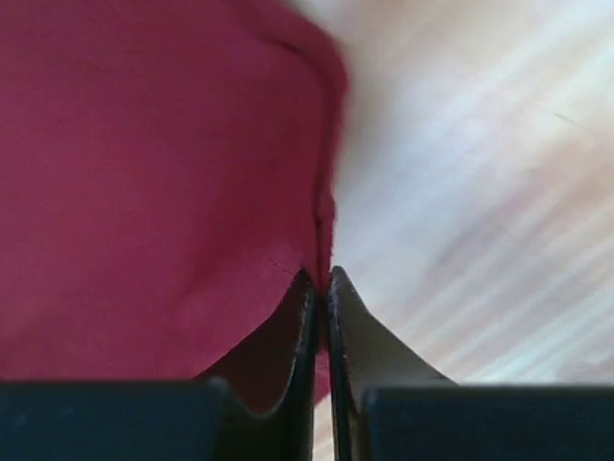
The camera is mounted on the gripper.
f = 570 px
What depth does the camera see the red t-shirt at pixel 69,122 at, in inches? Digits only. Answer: 8.1
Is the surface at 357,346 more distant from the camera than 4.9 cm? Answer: yes
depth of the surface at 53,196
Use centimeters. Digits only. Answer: 22.8
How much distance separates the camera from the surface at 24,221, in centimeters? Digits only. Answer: 23.7
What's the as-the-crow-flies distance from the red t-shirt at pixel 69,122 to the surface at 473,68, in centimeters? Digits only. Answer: 14.1
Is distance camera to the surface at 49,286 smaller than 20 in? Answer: yes
